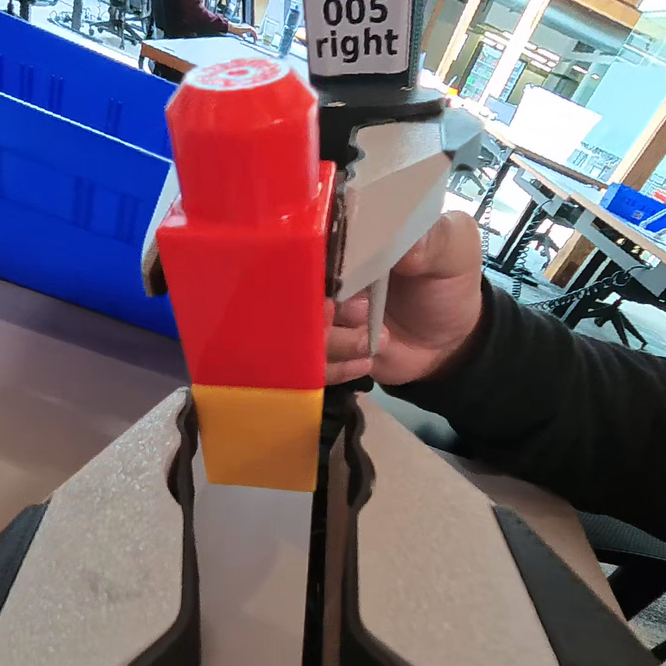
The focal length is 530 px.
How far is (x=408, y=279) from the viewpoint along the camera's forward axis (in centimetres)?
23.4

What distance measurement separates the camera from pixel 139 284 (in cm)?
31.1

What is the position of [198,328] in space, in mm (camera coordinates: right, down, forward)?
(-29, 0, 113)

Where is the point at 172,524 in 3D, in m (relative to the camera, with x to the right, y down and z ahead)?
(-0.027, 0.032, 0.081)

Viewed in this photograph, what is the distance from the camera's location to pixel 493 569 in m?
0.08

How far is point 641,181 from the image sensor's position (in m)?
4.33

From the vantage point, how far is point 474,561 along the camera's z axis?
79mm

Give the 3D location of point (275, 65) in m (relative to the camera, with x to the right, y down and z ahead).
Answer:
(-0.011, -0.043, 0.100)

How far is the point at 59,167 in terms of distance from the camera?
0.28 metres

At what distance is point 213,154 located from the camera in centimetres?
9.5

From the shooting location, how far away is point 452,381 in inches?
11.93

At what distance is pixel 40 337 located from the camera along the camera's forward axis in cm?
28.0
